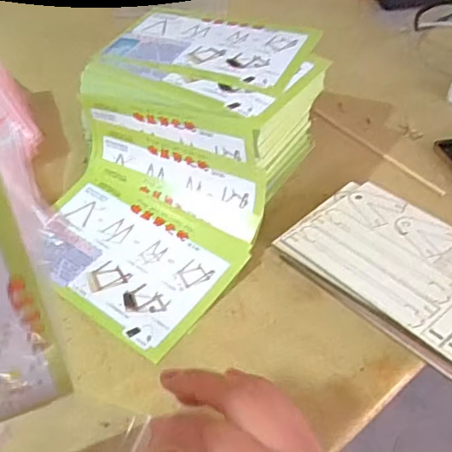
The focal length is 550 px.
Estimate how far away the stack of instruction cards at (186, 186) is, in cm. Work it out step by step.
Opposite edges: (233, 21), (154, 363)
Physical size: about 35.2 cm
Size in pixels = sqrt((233 - 154)^2 + (363 - 21)^2) = 351 px
Distance = focal length * physical size / size in pixels = 550 * 35.2 / 351 = 55.2 cm
